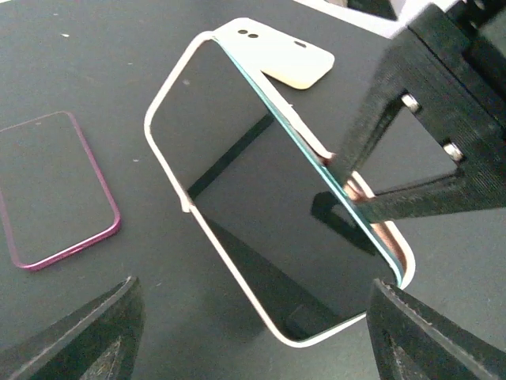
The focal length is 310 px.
> With sorted(objs, key=lambda o: o.x), would the magenta-rimmed phone at 58,209 appear after or before a detection at the image's centre column?
Before.
> Drag the magenta-rimmed phone at 58,209 horizontally toward the nearest side edge of the frame. Which of its sides is at the front, right or left?
Left.
> Taking x to grow rightward, would the offset dx = x_centre - x_object for the magenta-rimmed case at 111,229 be negative or positive?
Positive.
